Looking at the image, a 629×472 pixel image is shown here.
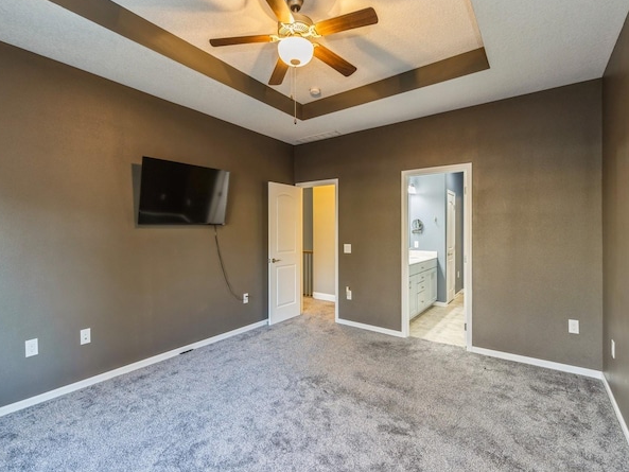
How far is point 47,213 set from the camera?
2.38 meters

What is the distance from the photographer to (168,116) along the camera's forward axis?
3208 millimetres

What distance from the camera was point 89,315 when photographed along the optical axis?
103 inches

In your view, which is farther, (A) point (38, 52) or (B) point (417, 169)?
(B) point (417, 169)

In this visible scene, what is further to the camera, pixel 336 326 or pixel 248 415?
pixel 336 326

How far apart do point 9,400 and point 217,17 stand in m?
3.22

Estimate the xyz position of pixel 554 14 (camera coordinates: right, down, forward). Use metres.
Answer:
(1.51, -1.40, 1.95)

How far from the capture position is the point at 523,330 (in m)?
3.07

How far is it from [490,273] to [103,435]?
363cm

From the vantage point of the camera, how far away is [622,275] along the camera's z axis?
6.91 ft

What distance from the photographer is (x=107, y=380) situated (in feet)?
8.80

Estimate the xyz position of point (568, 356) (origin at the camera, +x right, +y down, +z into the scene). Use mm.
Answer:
(2379, 1138, 2872)

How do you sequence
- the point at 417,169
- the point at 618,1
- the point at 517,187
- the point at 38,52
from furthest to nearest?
the point at 417,169
the point at 517,187
the point at 38,52
the point at 618,1

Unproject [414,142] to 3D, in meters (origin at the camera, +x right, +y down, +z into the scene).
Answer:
(1.22, -1.14, 3.73)

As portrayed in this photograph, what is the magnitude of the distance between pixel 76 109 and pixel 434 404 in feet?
12.5

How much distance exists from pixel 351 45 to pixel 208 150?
6.55ft

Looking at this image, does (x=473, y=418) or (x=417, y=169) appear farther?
(x=417, y=169)

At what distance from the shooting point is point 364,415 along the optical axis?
2191 mm

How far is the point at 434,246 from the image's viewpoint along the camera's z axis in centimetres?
545

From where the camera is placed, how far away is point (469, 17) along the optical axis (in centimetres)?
221

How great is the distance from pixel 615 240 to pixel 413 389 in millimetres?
1901

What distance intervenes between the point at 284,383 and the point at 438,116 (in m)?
3.31

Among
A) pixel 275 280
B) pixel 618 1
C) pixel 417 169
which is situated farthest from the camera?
pixel 275 280
